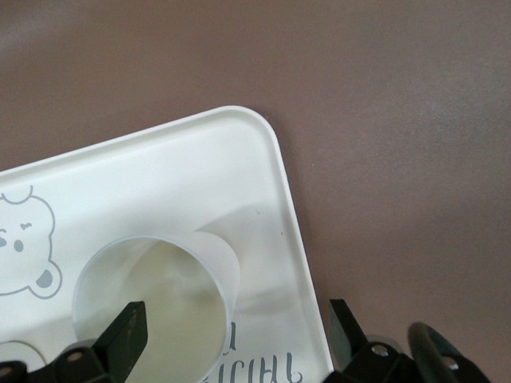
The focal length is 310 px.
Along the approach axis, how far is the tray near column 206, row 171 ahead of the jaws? About 6.7 centimetres, forward only.
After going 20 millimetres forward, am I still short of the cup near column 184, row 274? yes
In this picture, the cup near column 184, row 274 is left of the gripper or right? Left!
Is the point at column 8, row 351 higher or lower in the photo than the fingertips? In the photo, the point at column 8, row 351 appears lower than the fingertips.
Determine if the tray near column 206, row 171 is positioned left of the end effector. yes
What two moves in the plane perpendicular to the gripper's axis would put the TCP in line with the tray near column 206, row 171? You'd move 2.5 centimetres to the left and 6.7 centimetres up.
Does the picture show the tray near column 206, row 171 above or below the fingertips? The tray near column 206, row 171 appears above the fingertips in the picture.
